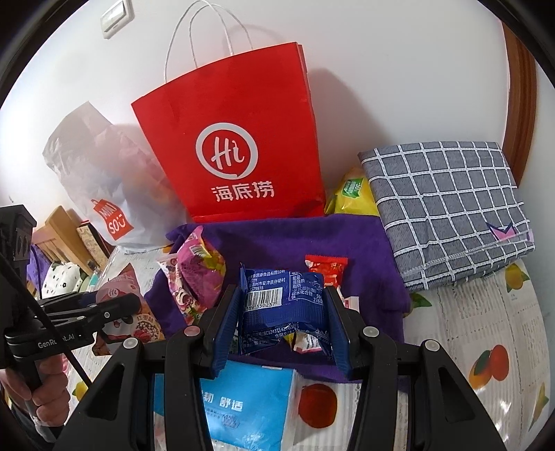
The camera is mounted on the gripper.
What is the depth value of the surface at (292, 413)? 14.3 cm
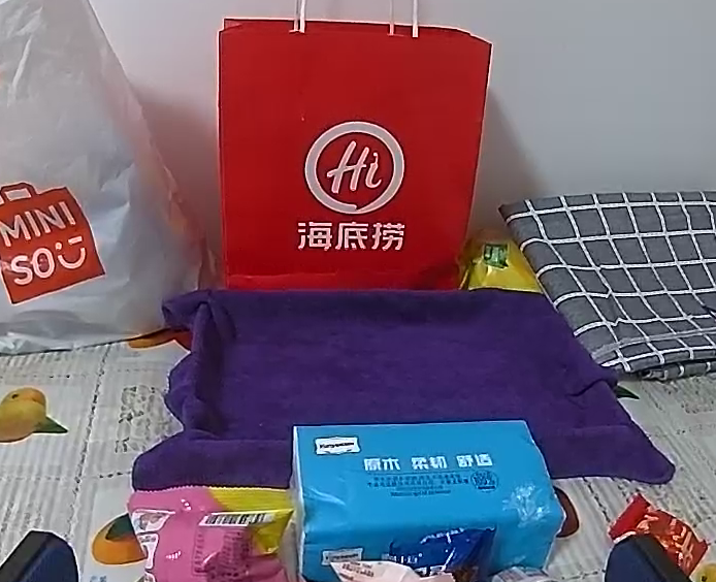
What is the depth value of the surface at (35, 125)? 41.1 cm
